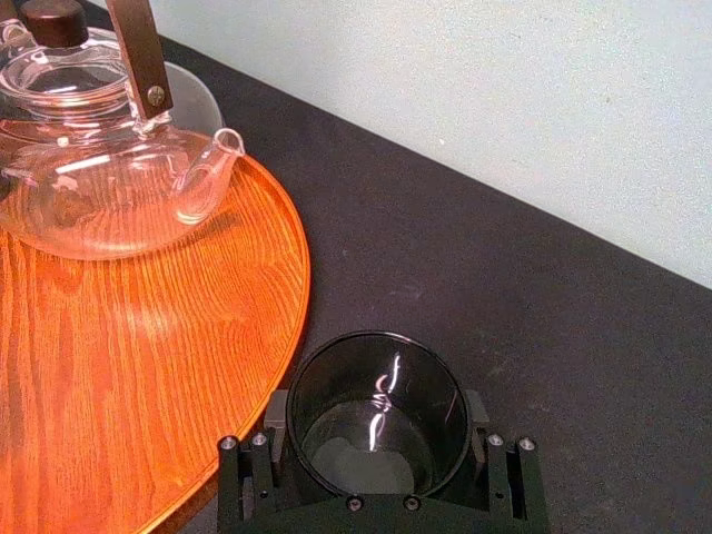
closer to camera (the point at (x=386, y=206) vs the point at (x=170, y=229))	The point at (x=170, y=229).
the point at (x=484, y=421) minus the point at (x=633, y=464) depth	-5 centimeters.
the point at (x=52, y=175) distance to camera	22 centimeters.
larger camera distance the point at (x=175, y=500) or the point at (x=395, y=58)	The point at (x=395, y=58).
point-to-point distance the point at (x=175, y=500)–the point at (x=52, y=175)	17 centimeters.
